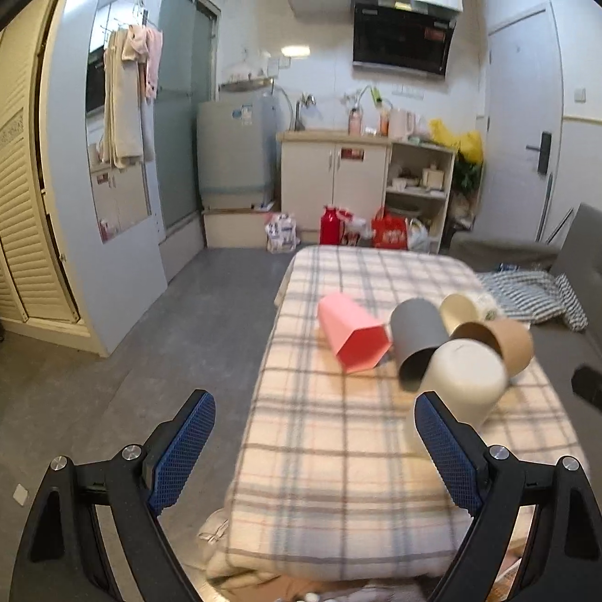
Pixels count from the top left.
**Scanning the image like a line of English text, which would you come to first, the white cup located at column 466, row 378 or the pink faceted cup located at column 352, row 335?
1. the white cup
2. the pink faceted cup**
2

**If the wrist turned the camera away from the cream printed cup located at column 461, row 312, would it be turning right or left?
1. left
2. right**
1

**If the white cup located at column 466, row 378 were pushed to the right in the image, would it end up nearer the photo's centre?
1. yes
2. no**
2

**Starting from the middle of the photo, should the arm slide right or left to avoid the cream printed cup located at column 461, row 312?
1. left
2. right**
1

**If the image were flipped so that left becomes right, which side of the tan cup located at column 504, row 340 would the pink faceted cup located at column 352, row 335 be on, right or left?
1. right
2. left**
1

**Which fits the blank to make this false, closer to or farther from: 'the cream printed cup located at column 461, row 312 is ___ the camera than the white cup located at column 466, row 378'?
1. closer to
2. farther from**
1

